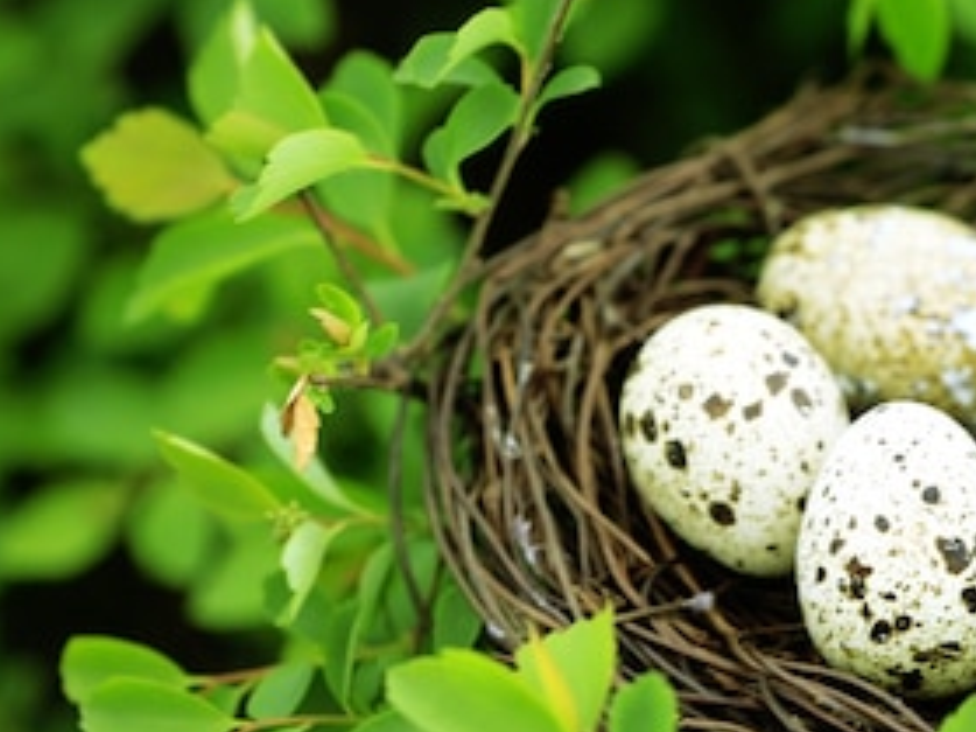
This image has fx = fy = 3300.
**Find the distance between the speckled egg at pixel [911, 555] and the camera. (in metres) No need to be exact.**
0.36 meters

